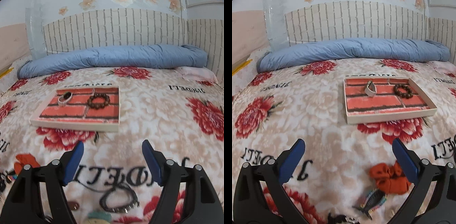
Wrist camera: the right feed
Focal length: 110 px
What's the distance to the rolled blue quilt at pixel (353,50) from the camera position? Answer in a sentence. Seen from the camera, the rolled blue quilt at pixel (353,50) lies at a depth of 71.8 cm.
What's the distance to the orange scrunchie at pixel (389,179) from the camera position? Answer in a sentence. Seen from the camera, the orange scrunchie at pixel (389,179) lies at a depth of 14.8 cm.
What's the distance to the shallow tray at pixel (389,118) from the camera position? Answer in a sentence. Seen from the camera, the shallow tray at pixel (389,118) lies at a depth of 28.4 cm.
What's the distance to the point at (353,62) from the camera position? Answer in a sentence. Seen from the camera, the point at (353,62) lies at a depth of 67.6 cm.
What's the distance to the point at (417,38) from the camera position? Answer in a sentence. Seen from the camera, the point at (417,38) lies at a depth of 88.5 cm.
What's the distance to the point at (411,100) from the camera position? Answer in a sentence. Seen from the camera, the point at (411,100) lies at a depth of 35.6 cm.
